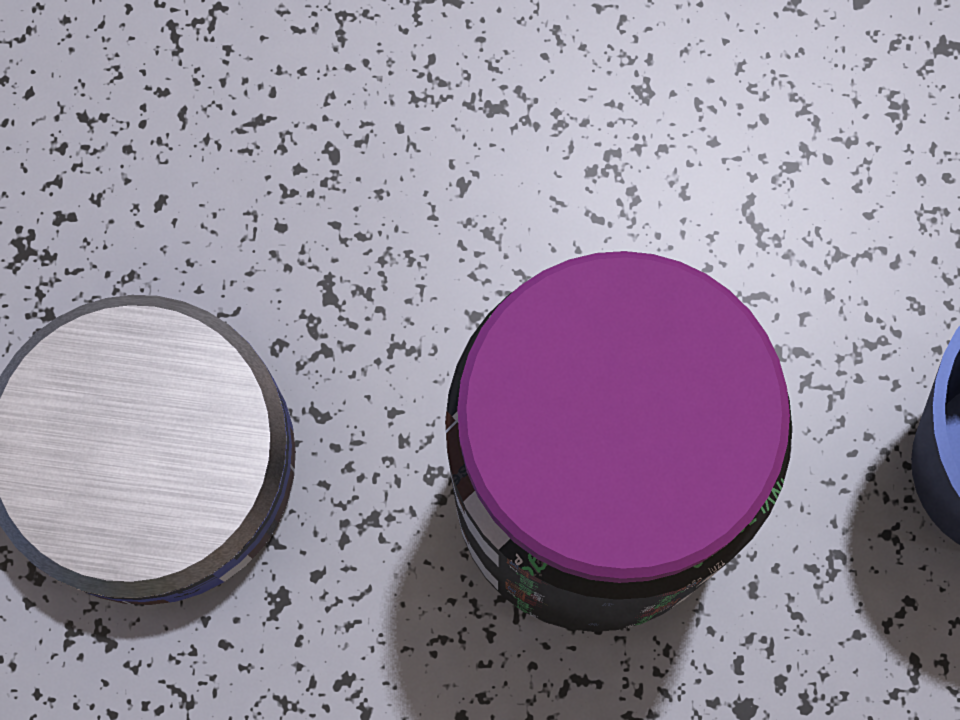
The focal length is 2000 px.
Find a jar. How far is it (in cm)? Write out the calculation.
Location: (614, 438)
Edge pixels: (450, 467), (790, 410)
Size in the image = √((790 - 450)² + (467 - 410)²) = 345 px
True size ≈ 7.8 cm
Distance from the camera = focal length · true size / size in the image = 2000 · 7.8 / 345 = 45.2 cm
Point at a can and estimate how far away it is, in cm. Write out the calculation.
Location: (142, 450)
Edge pixels: (148, 295), (148, 604)
Size in the image = 604 - 295 = 309 px
True size ≈ 8.6 cm
Distance from the camera = focal length · true size / size in the image = 2000 · 8.6 / 309 = 55.7 cm
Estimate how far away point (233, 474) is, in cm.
55.0
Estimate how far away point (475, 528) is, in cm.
47.1
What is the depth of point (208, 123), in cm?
60.6
